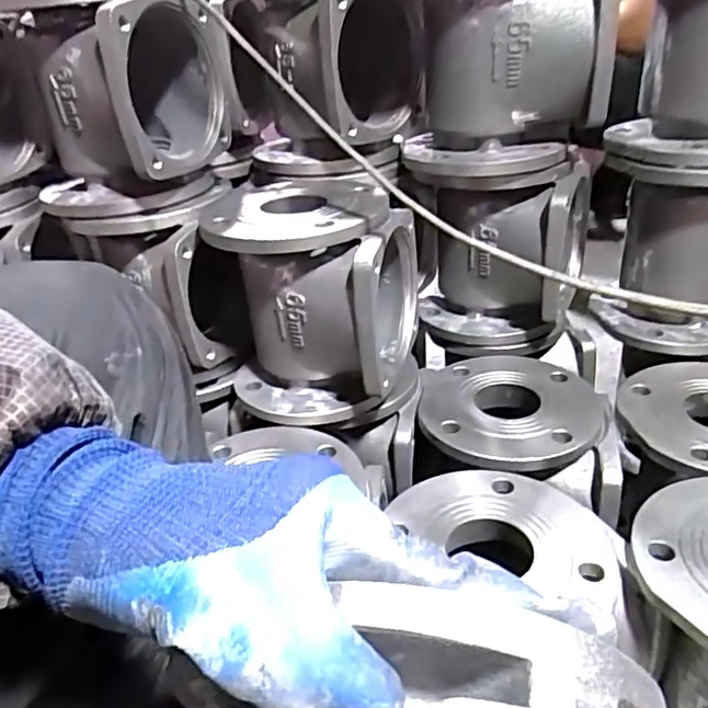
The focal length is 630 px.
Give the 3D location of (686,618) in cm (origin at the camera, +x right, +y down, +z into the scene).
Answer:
(21.8, 17.3, 41.4)

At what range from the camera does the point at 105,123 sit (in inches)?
22.72

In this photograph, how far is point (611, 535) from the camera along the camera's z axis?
0.495 m

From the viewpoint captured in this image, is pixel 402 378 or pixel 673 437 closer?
pixel 673 437

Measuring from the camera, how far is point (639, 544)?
47.1cm

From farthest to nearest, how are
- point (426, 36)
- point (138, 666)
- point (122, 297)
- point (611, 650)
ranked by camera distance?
point (426, 36) > point (138, 666) > point (122, 297) > point (611, 650)

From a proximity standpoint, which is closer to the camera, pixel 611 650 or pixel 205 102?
pixel 611 650

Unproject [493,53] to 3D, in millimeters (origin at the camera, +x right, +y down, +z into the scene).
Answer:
(129, -277, 583)

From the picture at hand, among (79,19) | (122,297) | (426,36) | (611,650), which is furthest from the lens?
(426,36)

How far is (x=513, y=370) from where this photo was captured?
2.211 feet

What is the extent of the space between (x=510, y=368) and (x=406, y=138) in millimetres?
283

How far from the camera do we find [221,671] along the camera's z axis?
0.539 feet

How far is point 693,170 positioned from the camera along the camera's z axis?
1.906ft

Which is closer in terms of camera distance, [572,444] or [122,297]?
[122,297]

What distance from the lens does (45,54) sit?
1.915 feet

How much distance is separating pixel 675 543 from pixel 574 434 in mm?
137

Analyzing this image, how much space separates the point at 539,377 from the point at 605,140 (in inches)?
10.10

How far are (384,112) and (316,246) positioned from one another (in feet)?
0.873

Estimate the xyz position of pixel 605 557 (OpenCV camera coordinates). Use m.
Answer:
(0.192, 0.155, 0.483)

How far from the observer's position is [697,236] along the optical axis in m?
0.631

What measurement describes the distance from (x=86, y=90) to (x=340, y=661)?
56.4 cm

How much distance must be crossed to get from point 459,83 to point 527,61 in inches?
2.74

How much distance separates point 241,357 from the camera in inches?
27.47
